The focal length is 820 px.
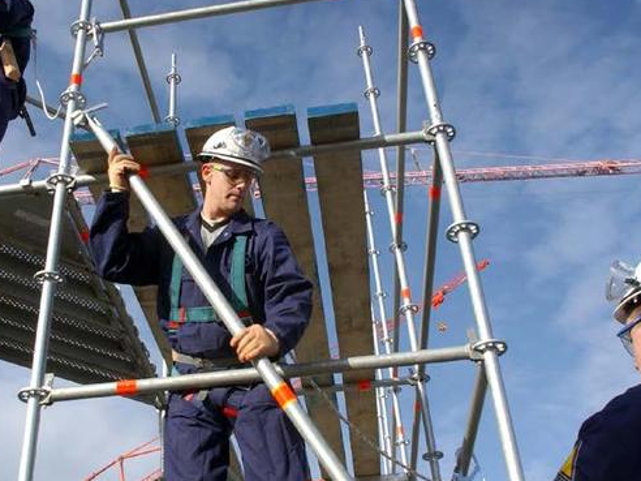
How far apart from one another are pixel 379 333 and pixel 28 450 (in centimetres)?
922

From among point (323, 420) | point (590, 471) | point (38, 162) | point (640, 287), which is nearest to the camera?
point (590, 471)

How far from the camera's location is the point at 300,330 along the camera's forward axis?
373cm

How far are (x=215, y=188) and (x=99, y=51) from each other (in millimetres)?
1389

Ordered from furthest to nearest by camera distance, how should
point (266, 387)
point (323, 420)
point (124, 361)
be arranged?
1. point (323, 420)
2. point (124, 361)
3. point (266, 387)

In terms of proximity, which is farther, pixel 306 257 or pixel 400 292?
pixel 400 292

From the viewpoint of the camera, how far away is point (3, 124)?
5964 mm

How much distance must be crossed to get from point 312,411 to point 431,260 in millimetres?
2782

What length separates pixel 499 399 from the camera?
3.55m

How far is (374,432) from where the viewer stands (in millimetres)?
8285

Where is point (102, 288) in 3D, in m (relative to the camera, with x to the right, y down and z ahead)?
(-1.53, 0.34, 5.66)

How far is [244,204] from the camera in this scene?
475 cm

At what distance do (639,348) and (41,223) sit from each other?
350cm

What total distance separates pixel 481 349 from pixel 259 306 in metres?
1.10

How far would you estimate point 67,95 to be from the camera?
15.5ft

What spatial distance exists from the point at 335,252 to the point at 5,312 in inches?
101

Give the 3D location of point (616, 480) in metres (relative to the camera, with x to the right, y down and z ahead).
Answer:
(0.74, 0.60, 2.18)

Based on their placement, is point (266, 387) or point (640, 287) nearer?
point (640, 287)

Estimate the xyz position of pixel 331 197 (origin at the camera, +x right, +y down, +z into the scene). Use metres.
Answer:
(0.07, -0.29, 5.62)

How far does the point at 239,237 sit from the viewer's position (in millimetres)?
4206

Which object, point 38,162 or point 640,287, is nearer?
point 640,287

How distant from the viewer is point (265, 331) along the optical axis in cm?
353

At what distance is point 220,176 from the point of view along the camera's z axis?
4.48m
